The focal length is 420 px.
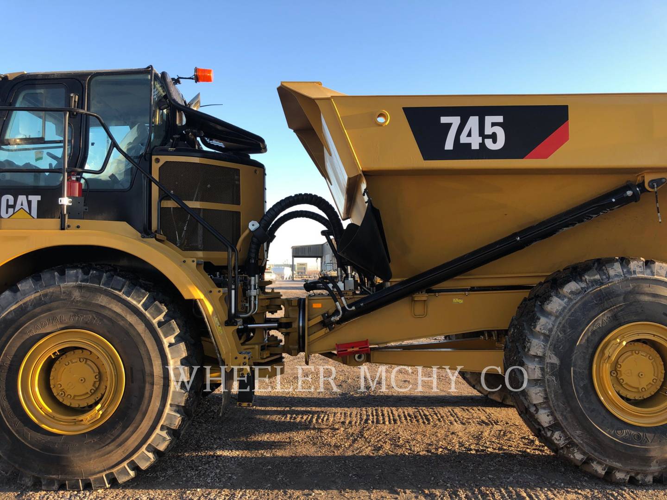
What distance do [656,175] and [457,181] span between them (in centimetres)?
138

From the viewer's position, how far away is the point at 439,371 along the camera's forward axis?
5980 mm

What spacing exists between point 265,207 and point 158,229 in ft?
3.40

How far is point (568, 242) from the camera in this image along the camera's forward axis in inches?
131

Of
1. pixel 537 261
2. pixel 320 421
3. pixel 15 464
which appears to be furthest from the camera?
pixel 320 421

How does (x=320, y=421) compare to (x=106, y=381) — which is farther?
(x=320, y=421)

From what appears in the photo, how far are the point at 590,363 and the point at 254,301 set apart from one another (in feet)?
7.95

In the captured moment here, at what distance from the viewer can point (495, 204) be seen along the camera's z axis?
10.6ft

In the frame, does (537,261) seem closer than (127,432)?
No

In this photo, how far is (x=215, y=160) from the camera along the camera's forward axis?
356cm

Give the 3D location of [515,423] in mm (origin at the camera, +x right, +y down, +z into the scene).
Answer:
(1690, 1613, 3914)

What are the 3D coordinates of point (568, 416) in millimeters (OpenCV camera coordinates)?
(1560, 1107, 2807)

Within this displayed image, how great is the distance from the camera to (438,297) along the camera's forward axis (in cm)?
334

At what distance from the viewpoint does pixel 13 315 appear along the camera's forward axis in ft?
9.18

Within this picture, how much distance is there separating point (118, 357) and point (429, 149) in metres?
2.60

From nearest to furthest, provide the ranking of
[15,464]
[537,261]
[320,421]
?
1. [15,464]
2. [537,261]
3. [320,421]

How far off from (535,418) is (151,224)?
317 cm

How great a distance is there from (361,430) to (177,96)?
350 cm

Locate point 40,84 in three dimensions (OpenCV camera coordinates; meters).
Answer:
(-2.29, -1.30, 3.30)

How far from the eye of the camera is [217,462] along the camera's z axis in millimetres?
3115

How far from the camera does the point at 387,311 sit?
11.0ft

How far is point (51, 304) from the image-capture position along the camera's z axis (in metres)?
2.82

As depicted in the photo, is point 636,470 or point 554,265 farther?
point 554,265
